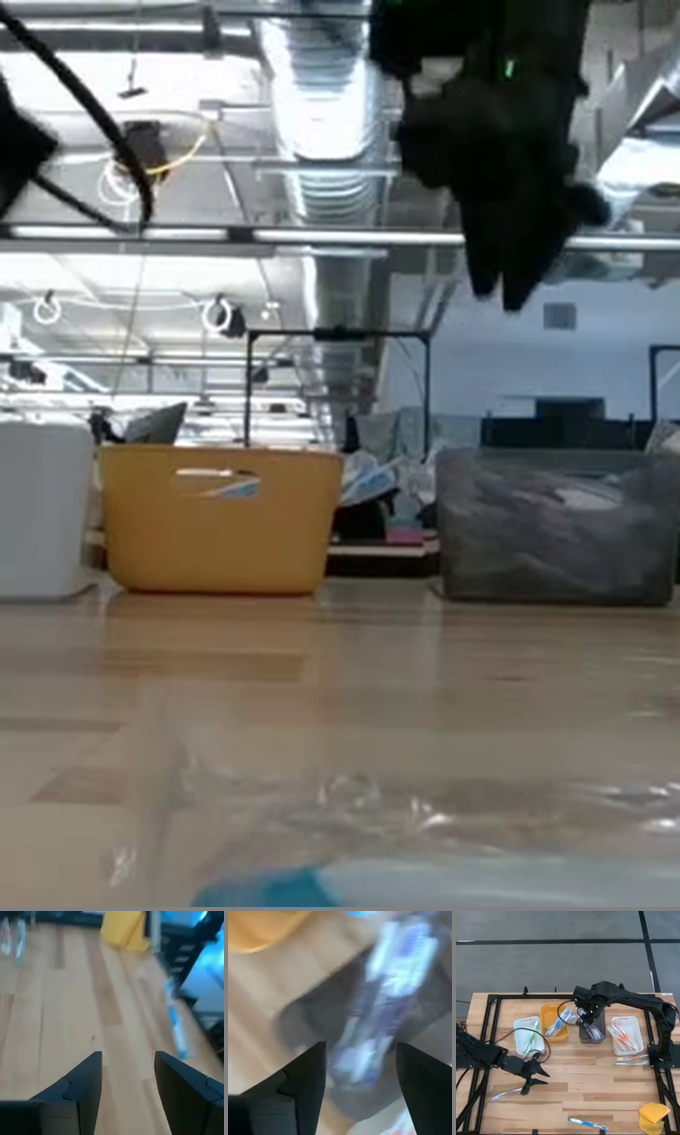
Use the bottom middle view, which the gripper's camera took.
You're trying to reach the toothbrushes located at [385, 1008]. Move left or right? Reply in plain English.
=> I'm going with right.
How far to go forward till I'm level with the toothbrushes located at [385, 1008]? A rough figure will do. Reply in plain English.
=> Still 104 millimetres.
